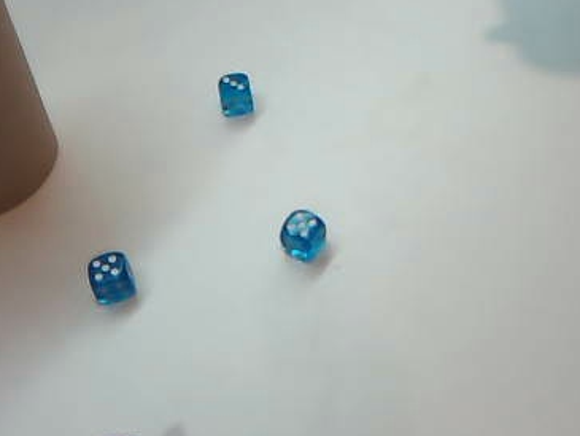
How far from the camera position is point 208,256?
241mm

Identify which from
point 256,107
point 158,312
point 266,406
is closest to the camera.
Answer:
point 266,406

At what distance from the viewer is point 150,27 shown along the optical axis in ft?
1.020

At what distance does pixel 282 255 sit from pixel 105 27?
0.469 ft

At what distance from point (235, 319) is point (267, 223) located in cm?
3.6

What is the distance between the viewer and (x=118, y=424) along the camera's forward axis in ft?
0.698

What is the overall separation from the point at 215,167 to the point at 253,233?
3.3cm

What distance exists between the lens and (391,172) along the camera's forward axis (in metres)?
0.253

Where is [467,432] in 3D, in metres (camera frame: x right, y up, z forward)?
(0.049, -0.059, 0.199)

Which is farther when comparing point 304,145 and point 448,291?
point 304,145

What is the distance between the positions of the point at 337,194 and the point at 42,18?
0.165 m

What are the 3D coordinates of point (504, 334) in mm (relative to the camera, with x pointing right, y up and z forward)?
(64, -35, 214)

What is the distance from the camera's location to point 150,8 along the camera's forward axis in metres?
0.318

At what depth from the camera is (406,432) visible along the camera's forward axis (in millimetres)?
201

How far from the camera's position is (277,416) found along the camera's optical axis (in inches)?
8.21

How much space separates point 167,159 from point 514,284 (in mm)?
130

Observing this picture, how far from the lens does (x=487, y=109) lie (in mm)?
265

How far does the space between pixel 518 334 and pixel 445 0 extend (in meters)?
0.155

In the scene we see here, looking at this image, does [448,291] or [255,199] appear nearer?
[448,291]

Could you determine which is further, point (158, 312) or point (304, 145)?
point (304, 145)

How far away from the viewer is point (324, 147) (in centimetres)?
26.3

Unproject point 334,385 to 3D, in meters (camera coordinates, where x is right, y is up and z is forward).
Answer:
(0.013, -0.049, 0.211)

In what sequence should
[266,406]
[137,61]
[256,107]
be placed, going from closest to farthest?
[266,406] → [256,107] → [137,61]
